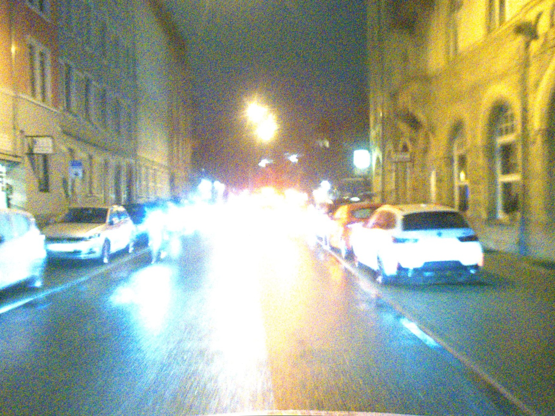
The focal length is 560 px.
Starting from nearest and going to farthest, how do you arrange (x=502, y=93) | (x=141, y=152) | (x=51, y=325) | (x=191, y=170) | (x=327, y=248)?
(x=51, y=325) → (x=502, y=93) → (x=327, y=248) → (x=141, y=152) → (x=191, y=170)

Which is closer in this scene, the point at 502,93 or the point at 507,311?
the point at 507,311

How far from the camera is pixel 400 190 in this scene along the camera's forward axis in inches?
998

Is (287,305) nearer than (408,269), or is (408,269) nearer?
(287,305)

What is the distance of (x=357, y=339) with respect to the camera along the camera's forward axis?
21.4 feet

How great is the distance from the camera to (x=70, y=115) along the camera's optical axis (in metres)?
25.5

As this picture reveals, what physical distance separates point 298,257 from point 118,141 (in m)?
21.0

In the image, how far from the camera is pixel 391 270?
10.2 m

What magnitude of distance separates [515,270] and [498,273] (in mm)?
1377

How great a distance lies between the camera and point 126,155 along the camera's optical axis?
35.4 meters

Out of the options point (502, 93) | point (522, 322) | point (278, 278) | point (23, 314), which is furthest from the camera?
point (502, 93)

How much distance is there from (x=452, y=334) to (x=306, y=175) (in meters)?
61.4

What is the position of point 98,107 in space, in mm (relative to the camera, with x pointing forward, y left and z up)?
(29839, 9491, 5070)

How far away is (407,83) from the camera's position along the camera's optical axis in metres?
19.9

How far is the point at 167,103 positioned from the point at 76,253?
38.0m

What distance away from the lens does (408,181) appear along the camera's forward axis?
25077mm

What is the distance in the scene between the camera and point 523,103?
12.9 meters

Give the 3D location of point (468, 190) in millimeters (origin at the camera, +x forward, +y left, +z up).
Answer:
(18432, -6312, 547)

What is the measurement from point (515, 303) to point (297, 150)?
225 feet

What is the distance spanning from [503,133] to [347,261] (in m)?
5.37

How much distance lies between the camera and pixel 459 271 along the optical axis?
9.97 meters

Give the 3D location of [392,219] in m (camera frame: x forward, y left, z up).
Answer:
(10.52, -2.16, -0.21)

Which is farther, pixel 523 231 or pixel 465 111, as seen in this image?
pixel 465 111
